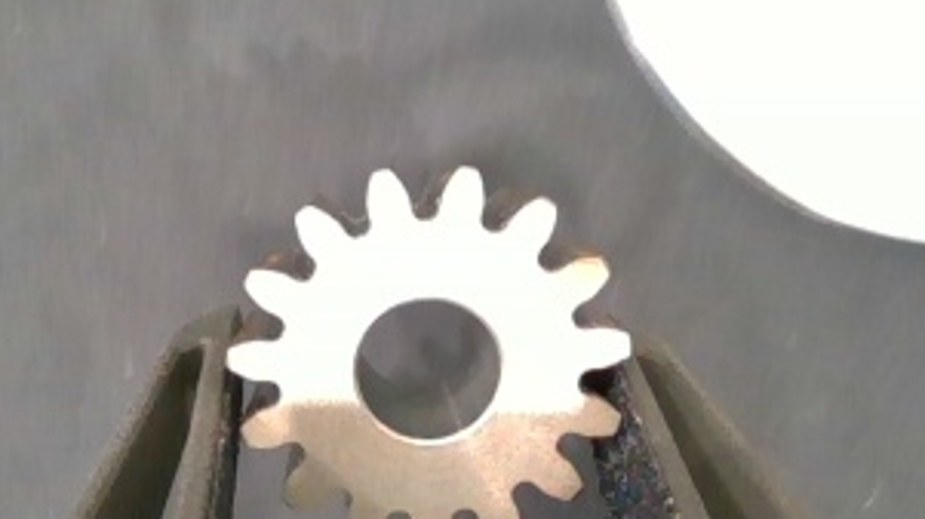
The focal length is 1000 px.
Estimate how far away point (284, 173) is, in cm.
17.4
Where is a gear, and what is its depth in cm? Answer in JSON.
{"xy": [434, 256], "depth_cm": 10.2}
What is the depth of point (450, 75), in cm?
17.2
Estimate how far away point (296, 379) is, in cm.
10.7
